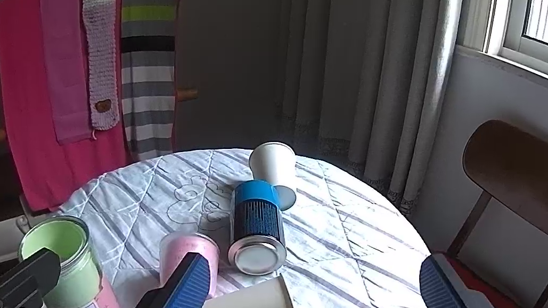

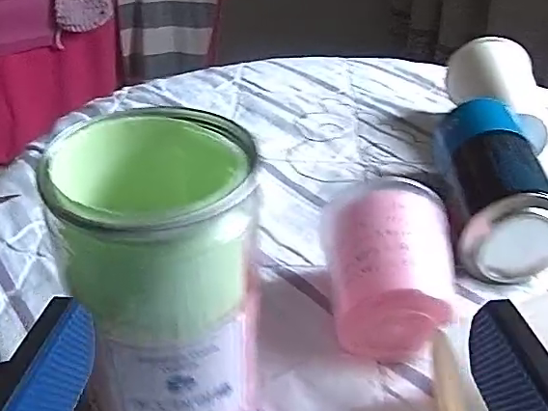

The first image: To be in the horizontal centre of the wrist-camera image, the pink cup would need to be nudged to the right.
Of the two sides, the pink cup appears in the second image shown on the right.
